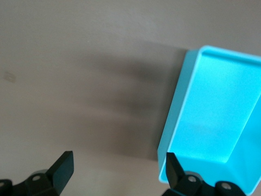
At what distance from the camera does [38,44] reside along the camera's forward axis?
37.3 cm

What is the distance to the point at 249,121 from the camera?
42.5 cm

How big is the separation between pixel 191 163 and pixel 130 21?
0.410 metres

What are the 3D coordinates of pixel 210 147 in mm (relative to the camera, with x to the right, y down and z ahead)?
(232, 144, 459)

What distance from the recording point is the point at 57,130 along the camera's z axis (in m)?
0.449

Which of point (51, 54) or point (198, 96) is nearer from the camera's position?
point (51, 54)

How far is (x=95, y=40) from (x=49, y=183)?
0.328 metres

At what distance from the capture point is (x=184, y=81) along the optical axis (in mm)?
337

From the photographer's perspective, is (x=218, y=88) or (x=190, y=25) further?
(x=218, y=88)

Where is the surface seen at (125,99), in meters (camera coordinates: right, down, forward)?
(-0.016, 0.003, 0.416)

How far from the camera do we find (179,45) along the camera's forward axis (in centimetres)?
37.1

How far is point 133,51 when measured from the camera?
0.377 m

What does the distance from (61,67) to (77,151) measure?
0.250m

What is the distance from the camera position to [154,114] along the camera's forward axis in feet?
1.408

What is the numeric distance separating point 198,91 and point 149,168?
0.905 ft

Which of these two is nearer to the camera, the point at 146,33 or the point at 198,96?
the point at 146,33

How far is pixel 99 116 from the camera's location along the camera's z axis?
17.01 inches

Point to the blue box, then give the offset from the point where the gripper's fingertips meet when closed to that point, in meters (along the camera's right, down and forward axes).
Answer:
(215, 118), offset (0.241, -0.006, 0.263)
